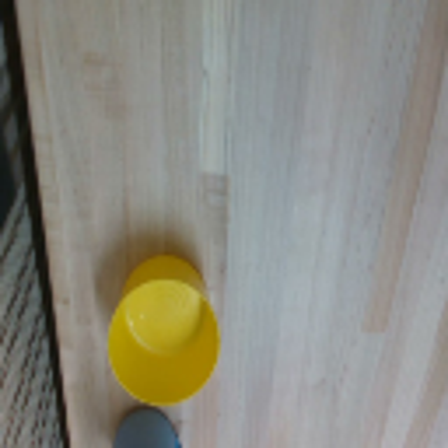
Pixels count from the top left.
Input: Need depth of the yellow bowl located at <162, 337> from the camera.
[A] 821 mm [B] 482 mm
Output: B
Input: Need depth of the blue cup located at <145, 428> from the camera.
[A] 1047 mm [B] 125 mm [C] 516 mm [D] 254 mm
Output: C
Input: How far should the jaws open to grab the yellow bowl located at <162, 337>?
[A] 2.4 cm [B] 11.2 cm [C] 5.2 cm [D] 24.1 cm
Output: B
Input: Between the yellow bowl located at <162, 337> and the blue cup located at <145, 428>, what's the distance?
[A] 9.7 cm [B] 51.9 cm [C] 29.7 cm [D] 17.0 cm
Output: A
